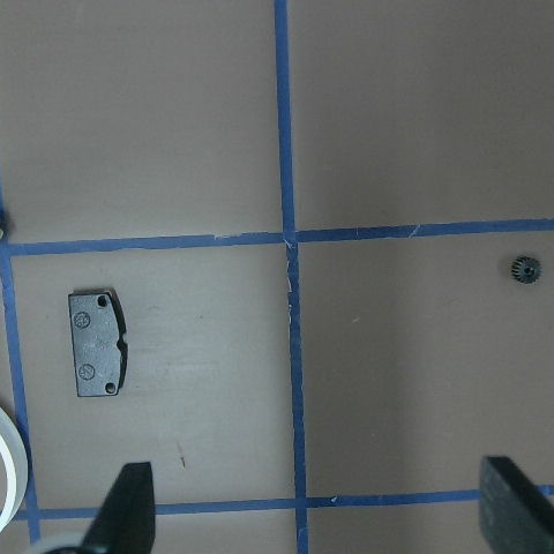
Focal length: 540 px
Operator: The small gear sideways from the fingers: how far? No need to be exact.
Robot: right by 198 millimeters
